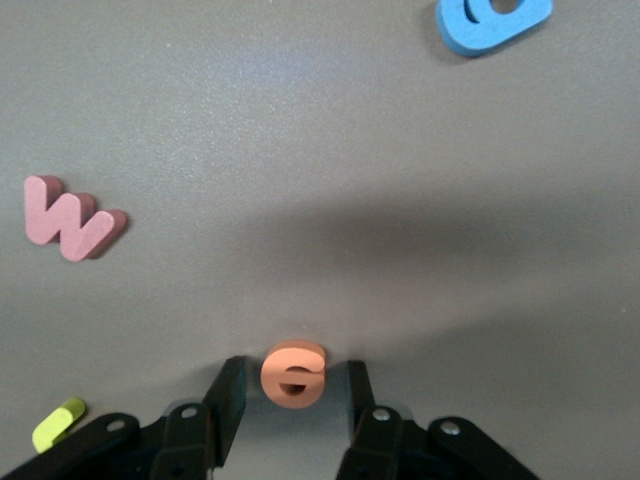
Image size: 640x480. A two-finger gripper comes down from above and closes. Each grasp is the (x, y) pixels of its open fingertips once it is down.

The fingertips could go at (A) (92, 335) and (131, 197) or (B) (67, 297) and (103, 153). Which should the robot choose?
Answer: B

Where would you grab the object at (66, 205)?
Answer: [[50, 274], [95, 168]]

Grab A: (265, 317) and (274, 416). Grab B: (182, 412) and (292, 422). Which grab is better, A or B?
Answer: A

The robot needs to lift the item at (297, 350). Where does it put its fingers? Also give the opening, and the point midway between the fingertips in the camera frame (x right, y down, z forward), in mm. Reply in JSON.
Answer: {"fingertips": [[237, 365], [353, 370]], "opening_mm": 46, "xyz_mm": [-11, 50, 154]}

